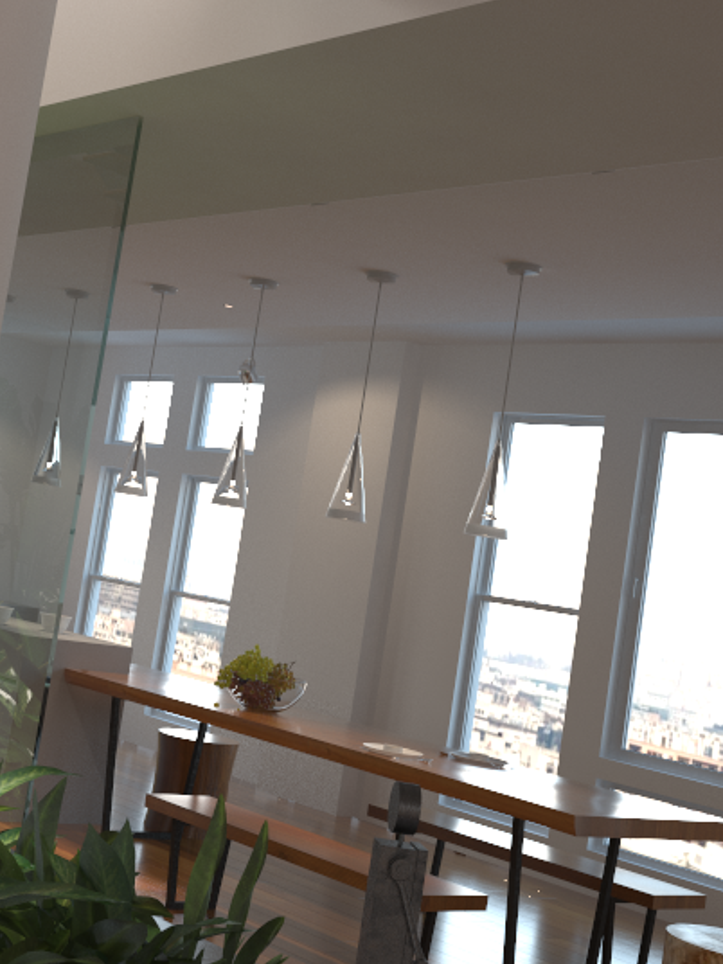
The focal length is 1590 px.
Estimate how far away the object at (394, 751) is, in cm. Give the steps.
Edges: (363, 744), (425, 759)
Physical size ≈ 23.4 cm
Size in pixels = sqrt((425 - 363)^2 + (759 - 744)^2) = 64 px
Distance = focal length * physical size / size in pixels = 1590 * 23.4 / 64 = 581.3 cm
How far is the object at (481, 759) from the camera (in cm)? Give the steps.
Edges: (447, 754), (507, 765)
Physical size ≈ 23.3 cm
Size in pixels = sqrt((507 - 447)^2 + (765 - 754)^2) = 61 px
Distance = focal length * physical size / size in pixels = 1590 * 23.3 / 61 = 607.3 cm
